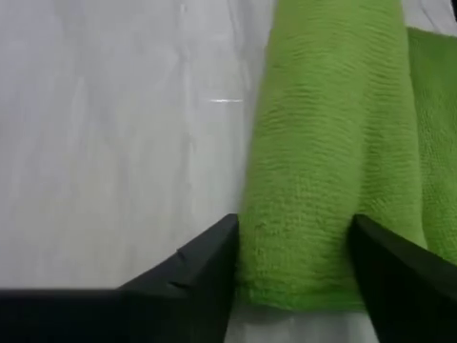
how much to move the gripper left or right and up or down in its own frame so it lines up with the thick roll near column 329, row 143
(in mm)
Right 12 mm / up 26 mm.

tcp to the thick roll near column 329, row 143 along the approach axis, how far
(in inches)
0.5 in.

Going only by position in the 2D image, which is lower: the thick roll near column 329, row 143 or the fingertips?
The fingertips.

